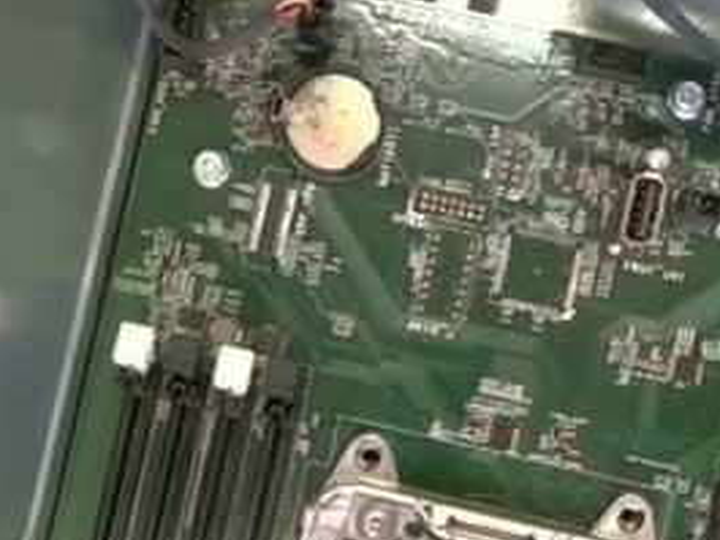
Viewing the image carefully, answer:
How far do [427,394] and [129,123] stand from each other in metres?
0.084

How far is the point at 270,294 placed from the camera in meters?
0.229

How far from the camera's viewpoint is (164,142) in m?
0.234

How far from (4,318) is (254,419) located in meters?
0.058

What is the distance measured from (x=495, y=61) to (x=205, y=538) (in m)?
0.117

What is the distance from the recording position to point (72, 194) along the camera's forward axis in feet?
0.686

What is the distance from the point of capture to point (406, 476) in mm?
224

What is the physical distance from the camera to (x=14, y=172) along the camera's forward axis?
182mm

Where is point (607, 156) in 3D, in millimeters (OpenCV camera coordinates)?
(52, -24, 227)

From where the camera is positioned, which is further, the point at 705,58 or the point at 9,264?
the point at 705,58

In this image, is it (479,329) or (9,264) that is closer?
(9,264)

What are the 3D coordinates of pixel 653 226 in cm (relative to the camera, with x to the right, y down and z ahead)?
(5.8, -0.8, 21.3)

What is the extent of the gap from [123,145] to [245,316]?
0.043 meters

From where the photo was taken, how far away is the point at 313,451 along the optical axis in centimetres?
22.5

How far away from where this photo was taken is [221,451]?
0.731 feet

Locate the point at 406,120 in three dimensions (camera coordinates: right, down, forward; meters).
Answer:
(0.010, -0.031, 0.231)

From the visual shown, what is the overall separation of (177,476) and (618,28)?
5.40 inches

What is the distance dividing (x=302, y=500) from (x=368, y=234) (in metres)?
0.058

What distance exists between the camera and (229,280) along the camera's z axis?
23.0cm

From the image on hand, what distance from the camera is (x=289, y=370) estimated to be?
211 millimetres
